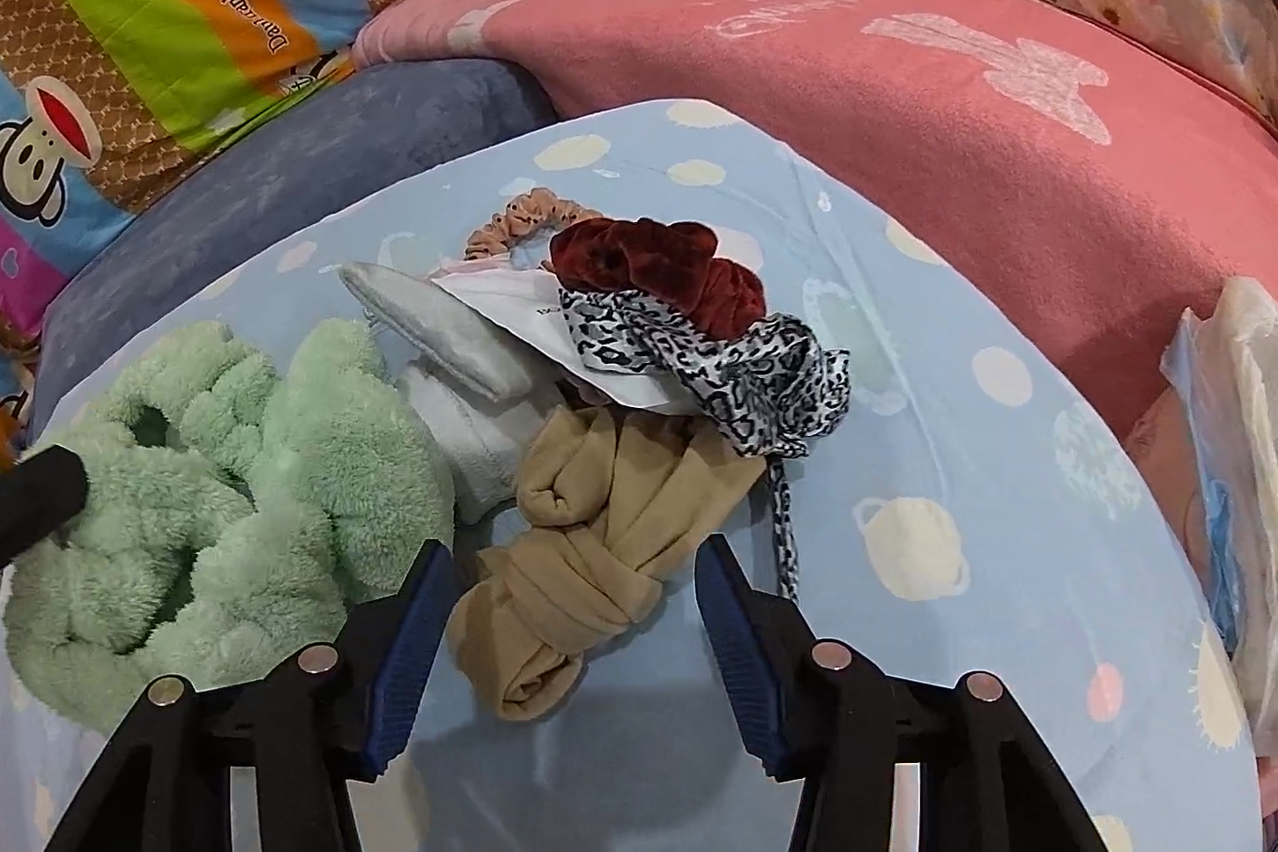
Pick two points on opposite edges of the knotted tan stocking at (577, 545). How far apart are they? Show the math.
True size ≈ 4.7 cm
Edges: (516, 496), (654, 606)
Apparent size = sqrt((654 - 516)^2 + (606 - 496)^2) = 176 px
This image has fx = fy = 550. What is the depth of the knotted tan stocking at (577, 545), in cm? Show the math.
Distance from the camera = focal length * true size / apparent size = 550 * 4.7 / 176 = 14.7 cm
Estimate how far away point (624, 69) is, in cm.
43.4
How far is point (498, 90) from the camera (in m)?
0.565
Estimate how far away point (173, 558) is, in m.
0.147
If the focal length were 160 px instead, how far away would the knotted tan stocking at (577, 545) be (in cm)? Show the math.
Distance from the camera = focal length * true size / apparent size = 160 * 4.7 / 176 = 4.3 cm
